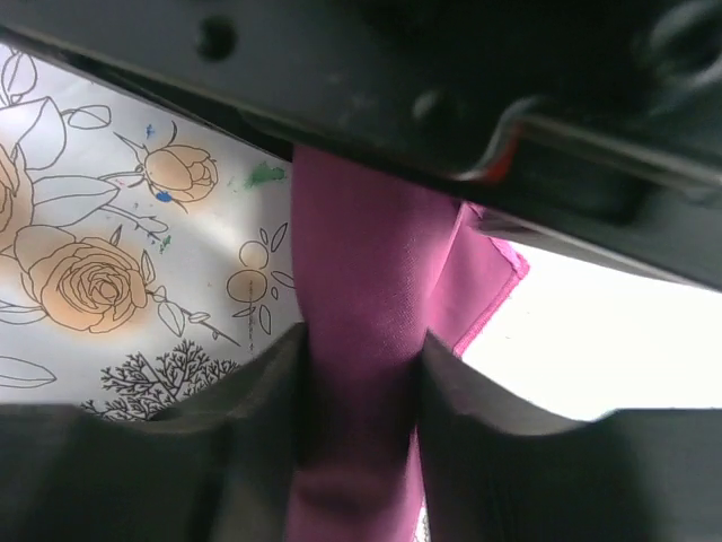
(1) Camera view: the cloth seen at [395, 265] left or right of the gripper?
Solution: The answer is right.
